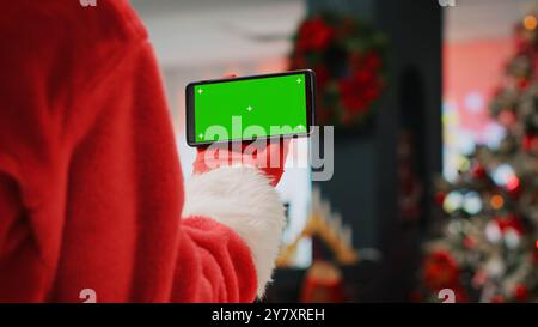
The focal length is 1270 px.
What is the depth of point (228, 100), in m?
1.445
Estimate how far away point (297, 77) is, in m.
1.441
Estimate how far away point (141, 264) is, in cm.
134.2
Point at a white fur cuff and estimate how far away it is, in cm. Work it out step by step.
Position in the image: (240, 211)
Opposite edges: (207, 173), (277, 253)
Size in pixels = sqrt((277 - 207)**2 + (253 - 173)**2) = 106 px
Real size ~ 12.9 cm
Depth = focal length * real size / size in pixels = 1270 * 12.9 / 106 = 154.6 cm
